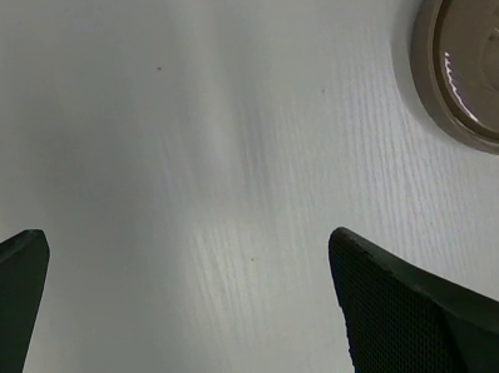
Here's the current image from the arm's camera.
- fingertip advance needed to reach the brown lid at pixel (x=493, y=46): 5.2 inches
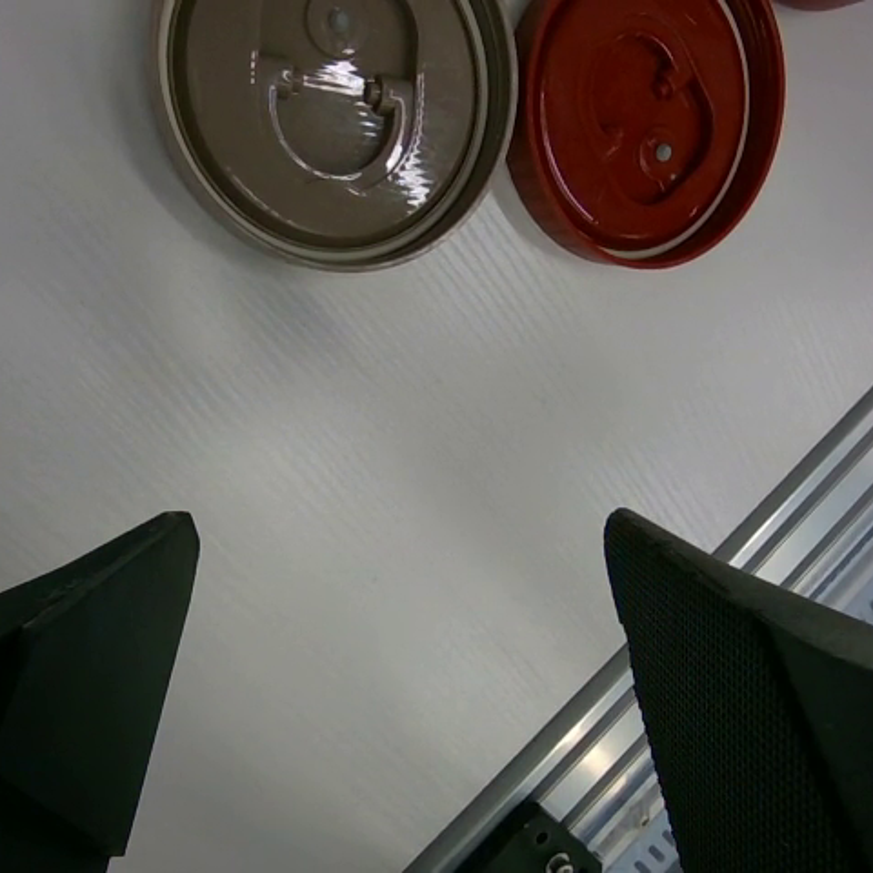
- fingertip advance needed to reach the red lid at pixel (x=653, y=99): 7.5 inches
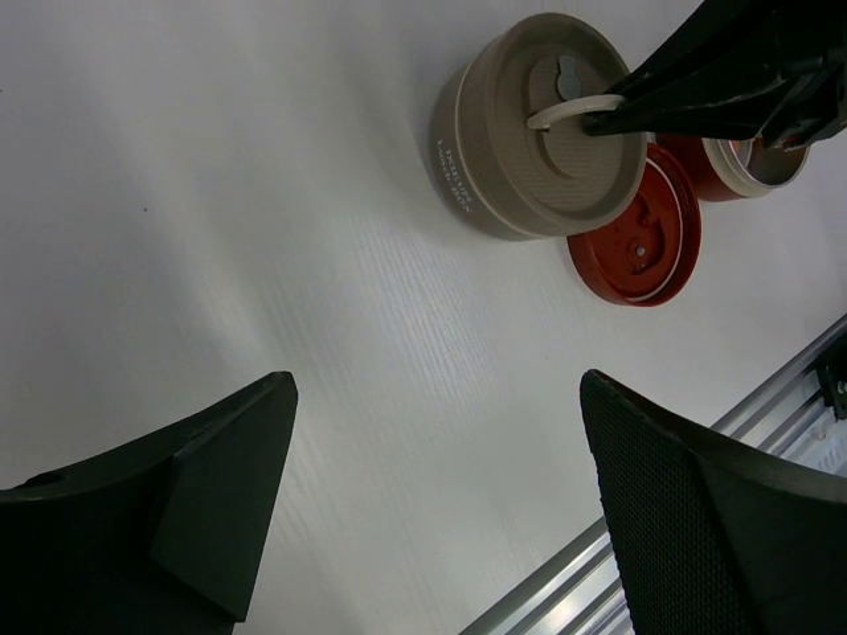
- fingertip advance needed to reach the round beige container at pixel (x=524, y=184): 5.6 inches
